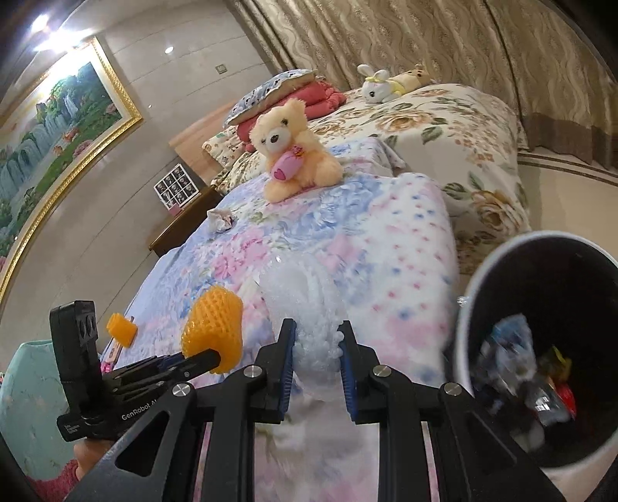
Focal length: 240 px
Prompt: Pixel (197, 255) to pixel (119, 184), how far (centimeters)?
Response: 127.7 cm

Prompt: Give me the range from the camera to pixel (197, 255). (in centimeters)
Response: 56.2 cm

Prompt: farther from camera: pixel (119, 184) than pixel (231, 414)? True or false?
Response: True

